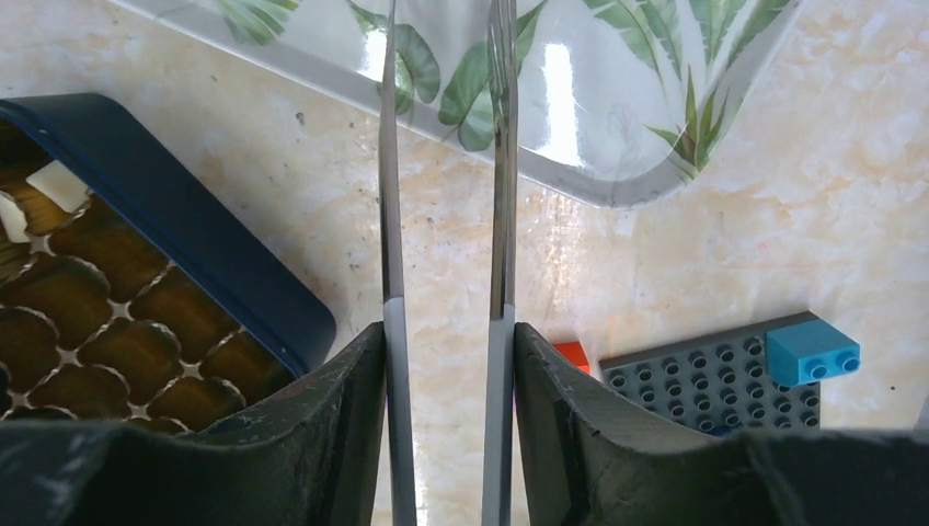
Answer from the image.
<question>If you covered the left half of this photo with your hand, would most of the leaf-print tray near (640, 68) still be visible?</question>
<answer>yes</answer>
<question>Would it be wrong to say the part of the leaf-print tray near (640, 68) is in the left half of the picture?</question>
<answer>yes</answer>
